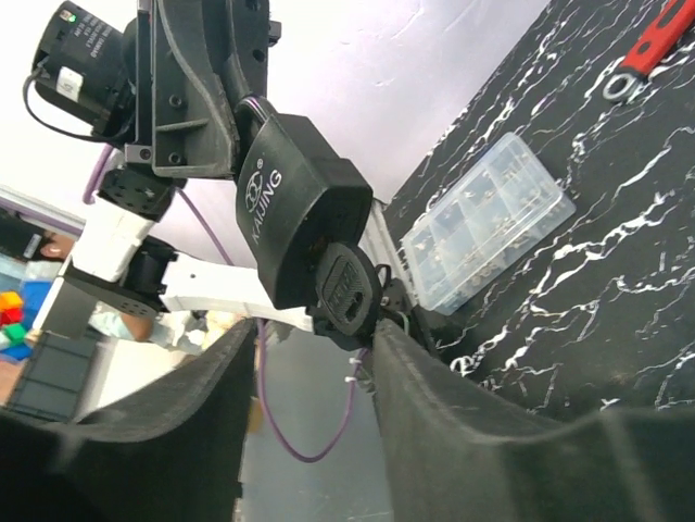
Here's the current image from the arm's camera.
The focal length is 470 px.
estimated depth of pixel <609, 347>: 41 centimeters
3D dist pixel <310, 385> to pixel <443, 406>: 76 centimeters
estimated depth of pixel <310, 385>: 81 centimeters
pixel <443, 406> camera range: 8 centimeters
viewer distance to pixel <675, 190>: 42 centimeters
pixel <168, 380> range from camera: 9 centimeters
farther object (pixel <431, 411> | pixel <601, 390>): Pixel <601, 390>
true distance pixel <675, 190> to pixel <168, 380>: 47 centimeters
